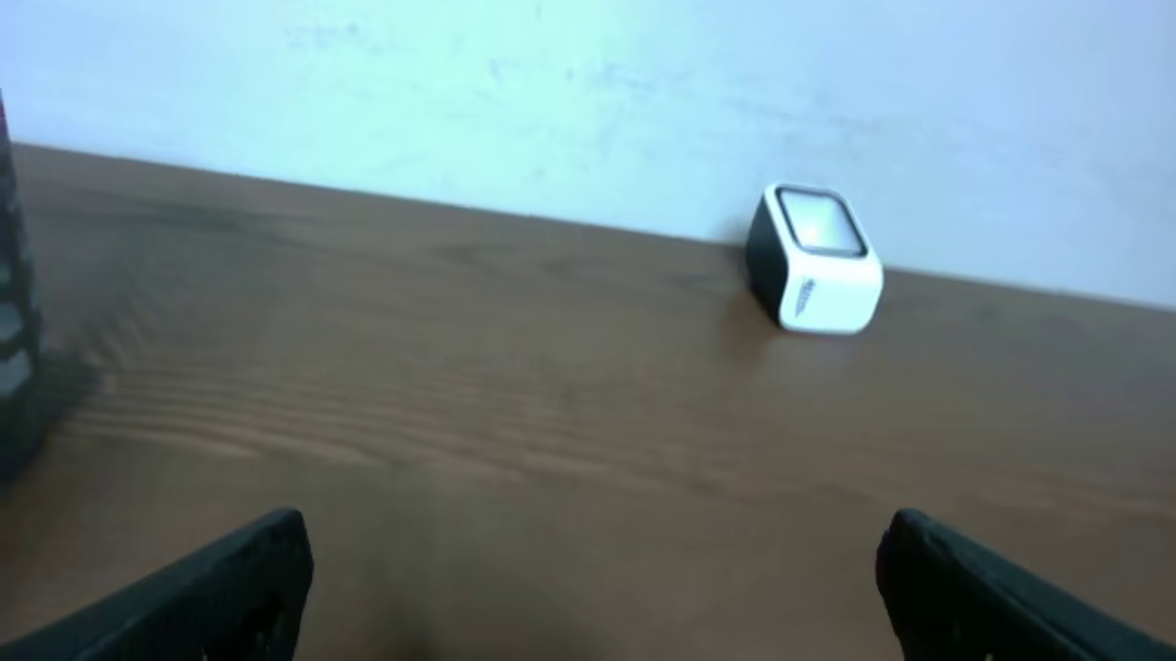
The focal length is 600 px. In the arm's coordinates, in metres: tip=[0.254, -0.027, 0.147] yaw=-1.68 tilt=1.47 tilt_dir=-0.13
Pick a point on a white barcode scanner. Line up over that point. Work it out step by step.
White barcode scanner: pixel (814, 267)
Where the gripper would land: below the picture
Gap right in the picture ≈ 0.195 m
Gap up in the picture ≈ 0.363 m
Picture right, in the arm's axes = (cos(yaw), sin(yaw)) = (cos(-1.68), sin(-1.68)) = (-0.109, -0.994)
Picture up, in the arm's axes = (-sin(yaw), cos(yaw)) = (0.994, -0.109)
Move = gap right × picture right + gap up × picture up = 0.195 × (-0.109, -0.994) + 0.363 × (0.994, -0.109) = (0.340, -0.233) m
New position = tip + move = (0.254, -0.027) + (0.340, -0.233) = (0.594, -0.260) m
Length of the move = √(0.340² + (-0.233)²) = 0.412 m
Already lined up (within 0.02 m)? 0.412 ≥ 0.02, so no
